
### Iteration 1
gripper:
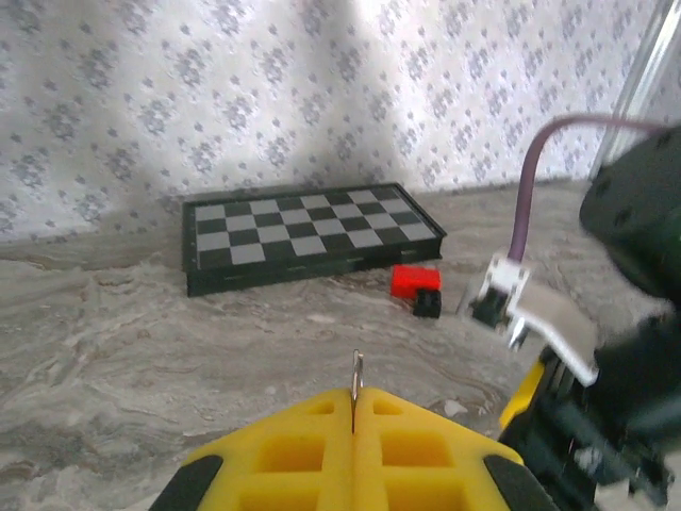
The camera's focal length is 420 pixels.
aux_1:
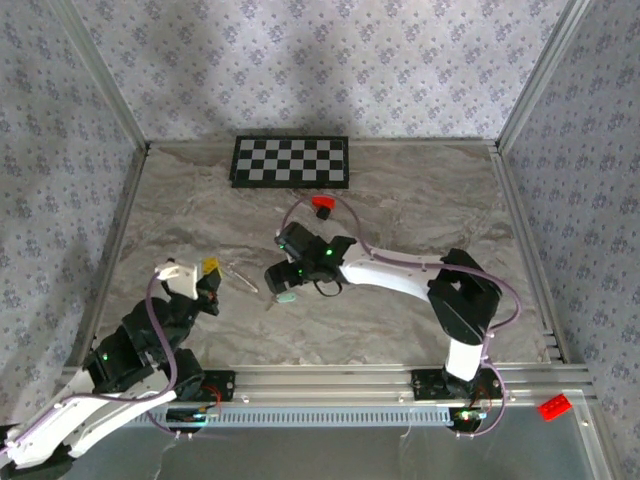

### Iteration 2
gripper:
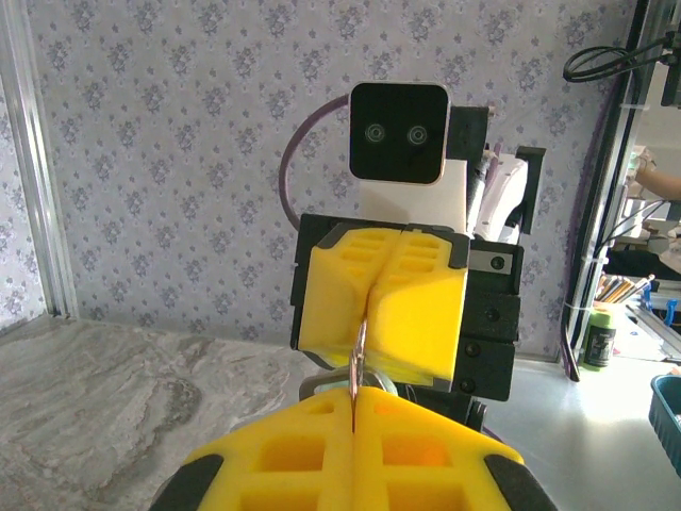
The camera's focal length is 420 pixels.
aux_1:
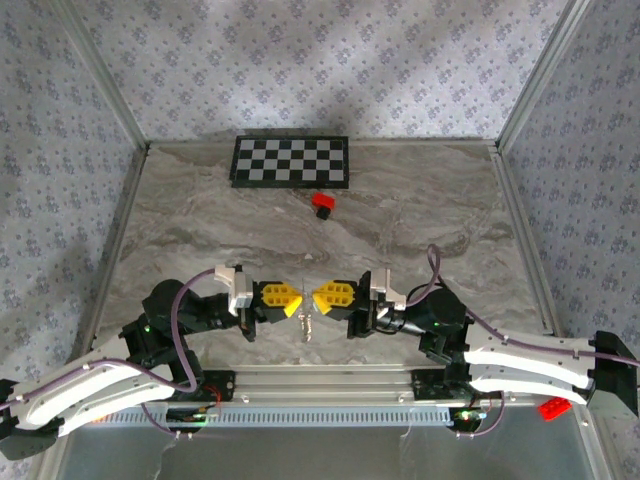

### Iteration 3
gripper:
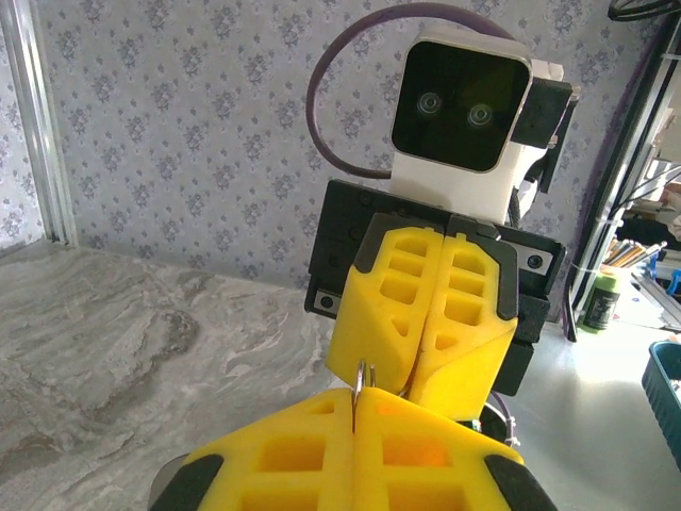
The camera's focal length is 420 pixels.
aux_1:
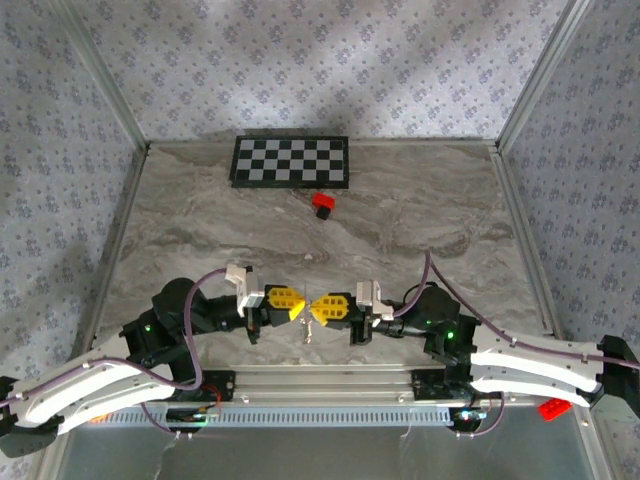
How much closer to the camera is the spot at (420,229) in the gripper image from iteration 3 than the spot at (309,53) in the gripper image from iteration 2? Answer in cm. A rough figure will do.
53cm
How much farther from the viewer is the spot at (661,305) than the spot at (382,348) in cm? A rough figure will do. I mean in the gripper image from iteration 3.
77cm
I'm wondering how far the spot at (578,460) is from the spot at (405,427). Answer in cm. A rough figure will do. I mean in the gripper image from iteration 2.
60cm
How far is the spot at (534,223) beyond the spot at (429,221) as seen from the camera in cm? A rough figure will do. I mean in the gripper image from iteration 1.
10cm
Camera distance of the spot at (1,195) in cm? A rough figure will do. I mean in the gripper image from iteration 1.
58cm
